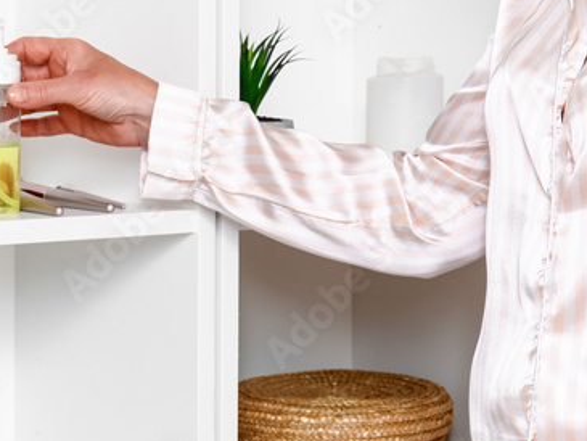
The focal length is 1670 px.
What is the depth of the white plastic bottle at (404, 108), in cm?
180.7
